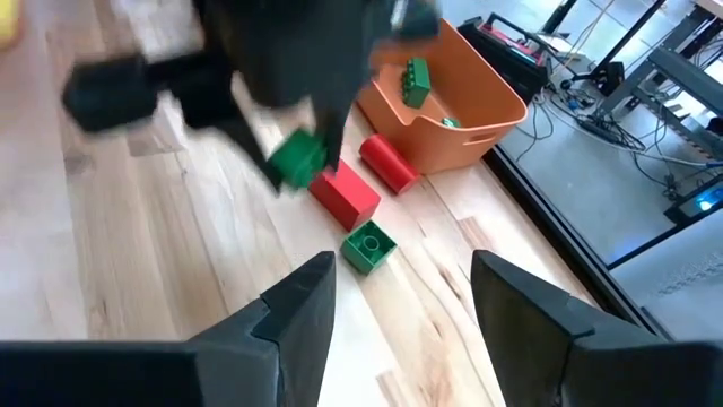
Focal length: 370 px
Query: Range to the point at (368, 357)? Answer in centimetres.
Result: 26.1 centimetres
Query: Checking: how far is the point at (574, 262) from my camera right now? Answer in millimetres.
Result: 379 millimetres
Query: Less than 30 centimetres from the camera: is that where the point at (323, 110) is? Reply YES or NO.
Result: YES
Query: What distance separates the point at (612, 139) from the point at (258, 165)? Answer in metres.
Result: 3.007 metres
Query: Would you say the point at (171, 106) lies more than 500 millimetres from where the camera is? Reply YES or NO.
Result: NO
